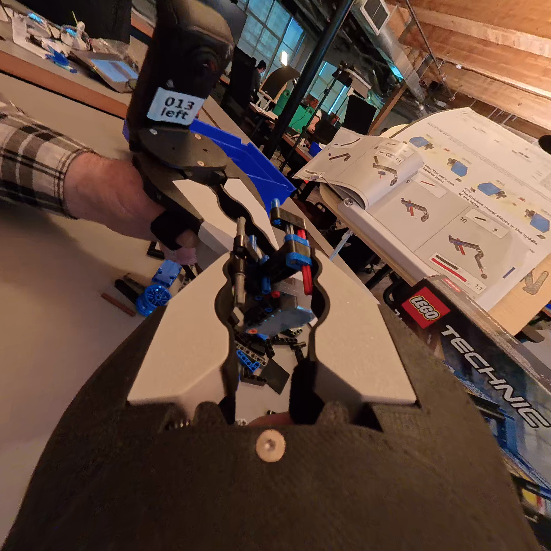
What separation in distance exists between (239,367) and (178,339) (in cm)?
22.1

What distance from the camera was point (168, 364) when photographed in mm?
69

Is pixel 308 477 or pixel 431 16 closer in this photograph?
pixel 308 477

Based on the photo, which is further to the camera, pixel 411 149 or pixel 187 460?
pixel 411 149

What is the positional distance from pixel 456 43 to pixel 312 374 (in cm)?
728.9

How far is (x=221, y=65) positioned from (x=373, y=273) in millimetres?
2807

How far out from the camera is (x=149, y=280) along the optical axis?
0.301 meters

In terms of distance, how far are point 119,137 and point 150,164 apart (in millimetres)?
461

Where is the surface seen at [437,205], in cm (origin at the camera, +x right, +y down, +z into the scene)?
(23.8, -10.4, 36.6)

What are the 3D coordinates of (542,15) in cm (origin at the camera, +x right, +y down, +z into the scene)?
(336.4, -328.2, 314.0)

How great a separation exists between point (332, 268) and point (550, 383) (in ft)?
0.729

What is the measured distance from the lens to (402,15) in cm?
501.2

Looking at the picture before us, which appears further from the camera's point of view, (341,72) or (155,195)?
(341,72)

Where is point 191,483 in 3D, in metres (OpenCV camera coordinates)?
(-0.015, 0.037, 0.044)

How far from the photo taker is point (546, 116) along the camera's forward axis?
4.520 meters

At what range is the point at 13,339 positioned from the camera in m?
0.192

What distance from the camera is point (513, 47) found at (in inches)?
164.05

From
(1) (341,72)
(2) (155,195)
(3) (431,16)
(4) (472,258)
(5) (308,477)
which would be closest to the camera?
(5) (308,477)

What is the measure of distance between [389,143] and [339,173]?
9.5 centimetres

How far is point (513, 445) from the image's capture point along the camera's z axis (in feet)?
0.633

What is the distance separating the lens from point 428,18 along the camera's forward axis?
14.655 feet

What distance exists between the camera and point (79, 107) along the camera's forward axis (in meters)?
0.510

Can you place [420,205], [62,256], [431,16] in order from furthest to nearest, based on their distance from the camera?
[431,16] > [420,205] > [62,256]
